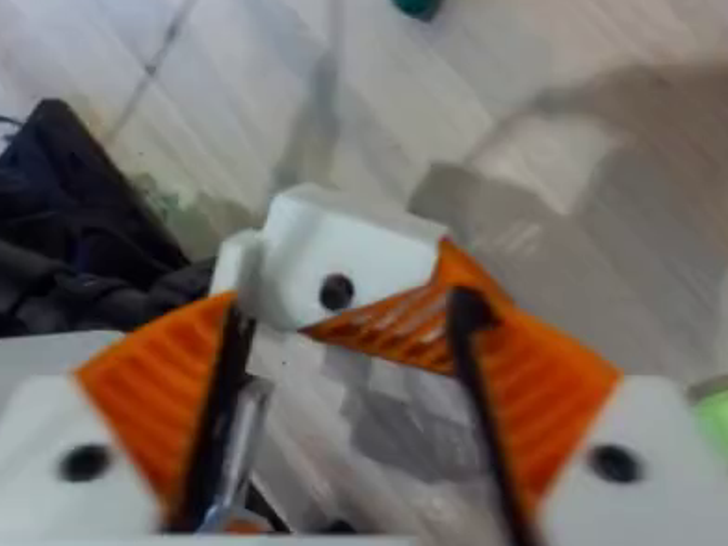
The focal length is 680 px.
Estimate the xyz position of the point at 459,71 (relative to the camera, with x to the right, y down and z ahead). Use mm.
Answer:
(48, -102, 349)

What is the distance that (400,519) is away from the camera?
422 millimetres

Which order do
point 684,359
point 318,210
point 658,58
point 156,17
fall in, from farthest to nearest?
1. point 156,17
2. point 684,359
3. point 658,58
4. point 318,210

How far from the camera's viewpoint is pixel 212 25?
387mm

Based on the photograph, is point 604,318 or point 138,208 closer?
point 604,318

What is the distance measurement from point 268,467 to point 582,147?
27.6cm

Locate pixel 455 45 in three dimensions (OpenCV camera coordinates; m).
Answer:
(0.046, -0.115, 0.347)

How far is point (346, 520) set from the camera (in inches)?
17.13

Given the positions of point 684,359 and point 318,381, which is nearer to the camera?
point 684,359

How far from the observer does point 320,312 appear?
8.06 inches

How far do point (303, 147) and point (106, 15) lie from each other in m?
0.150

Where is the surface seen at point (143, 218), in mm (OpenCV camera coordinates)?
(-140, -35, 426)

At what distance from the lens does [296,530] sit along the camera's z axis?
45.0 cm

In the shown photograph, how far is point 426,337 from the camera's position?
0.203 metres

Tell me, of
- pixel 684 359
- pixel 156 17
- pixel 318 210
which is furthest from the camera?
pixel 156 17

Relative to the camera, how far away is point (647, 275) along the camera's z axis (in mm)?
343

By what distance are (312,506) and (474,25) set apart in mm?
306

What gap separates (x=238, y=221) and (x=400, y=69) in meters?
0.132

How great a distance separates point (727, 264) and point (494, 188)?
0.378 ft

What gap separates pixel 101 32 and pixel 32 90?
0.068 m

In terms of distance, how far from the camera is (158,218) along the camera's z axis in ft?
1.405

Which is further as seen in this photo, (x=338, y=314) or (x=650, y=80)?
(x=650, y=80)

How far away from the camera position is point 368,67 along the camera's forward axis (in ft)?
1.194
